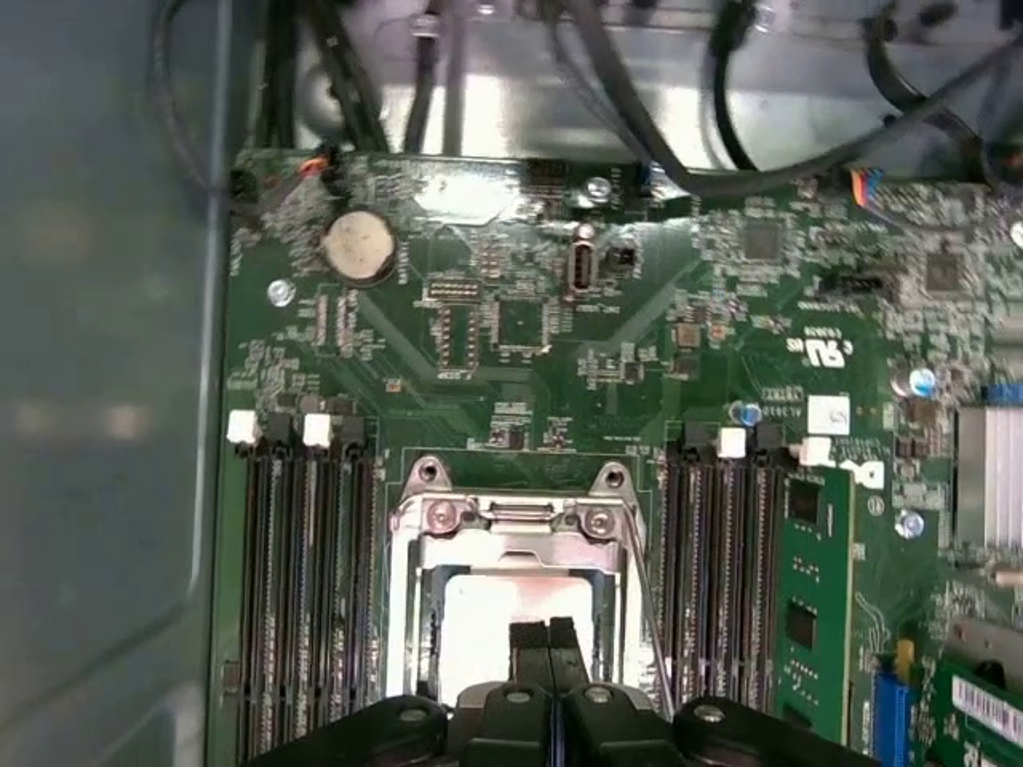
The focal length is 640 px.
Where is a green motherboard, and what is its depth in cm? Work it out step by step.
Position in the image: (587, 344)
Edge pixels: (223, 460), (958, 461)
Apparent size = sqrt((958 - 223)^2 + (461 - 460)^2) = 735 px
Actual size: about 22.5 cm
Depth = focal length * actual size / apparent size = 640 * 22.5 / 735 = 19.6 cm
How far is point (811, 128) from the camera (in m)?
0.210
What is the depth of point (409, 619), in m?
0.187
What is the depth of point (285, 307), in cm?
19.0
